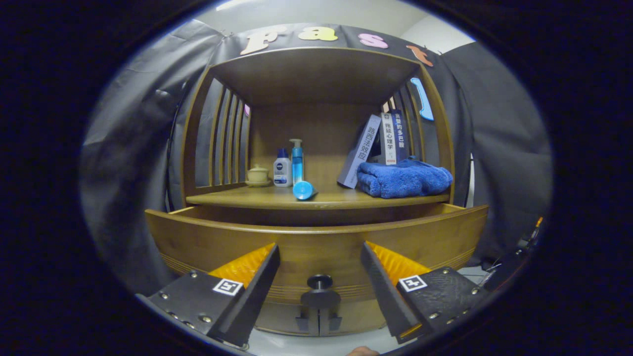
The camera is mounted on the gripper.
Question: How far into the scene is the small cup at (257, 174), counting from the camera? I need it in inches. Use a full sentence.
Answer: Relative to the camera, the small cup at (257, 174) sits at a depth of 19.5in.

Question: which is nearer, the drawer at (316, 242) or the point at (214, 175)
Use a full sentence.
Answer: Depth-wise, of the drawer at (316, 242) and the point at (214, 175), the nearer is the drawer at (316, 242).

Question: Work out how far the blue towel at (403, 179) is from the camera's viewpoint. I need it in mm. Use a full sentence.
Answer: Seen from the camera, the blue towel at (403, 179) lies at a depth of 246mm.

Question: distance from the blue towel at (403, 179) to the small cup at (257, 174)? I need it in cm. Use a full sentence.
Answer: The distance separating the blue towel at (403, 179) and the small cup at (257, 174) is roughly 42.3cm.

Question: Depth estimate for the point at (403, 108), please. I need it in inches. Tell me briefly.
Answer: From the lens, the point at (403, 108) is about 15.6in away.

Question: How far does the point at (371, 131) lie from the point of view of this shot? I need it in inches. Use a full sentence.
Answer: The z-distance from the camera to the point at (371, 131) is 16.8in.

